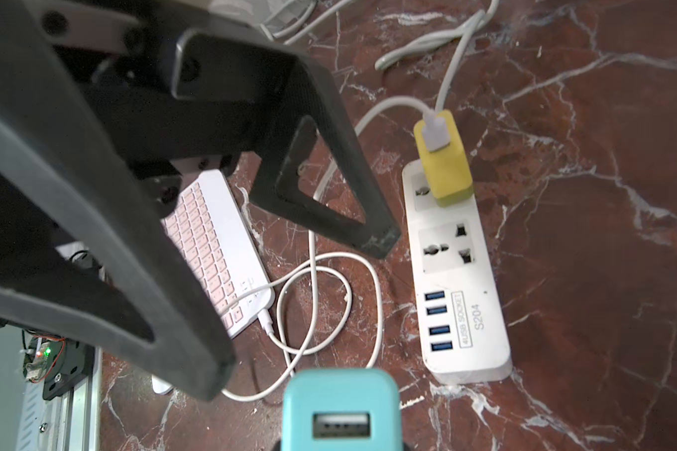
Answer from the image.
Which would the camera see as farther away: the teal charger located at (342, 438) or the yellow charger located at (441, 152)?
A. the yellow charger
B. the teal charger
A. the yellow charger
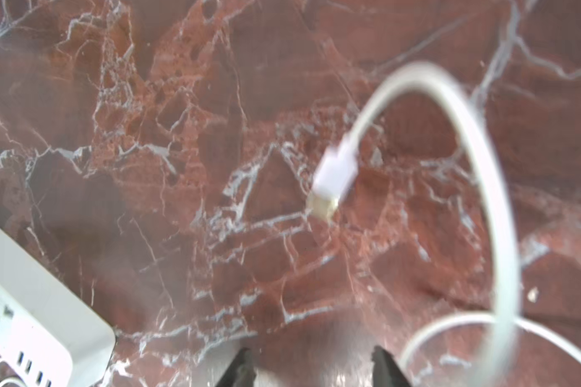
Which would the camera see as farther away: the plug located at (335, 173) or the white power strip located at (50, 336)?
A. the plug
B. the white power strip
B. the white power strip
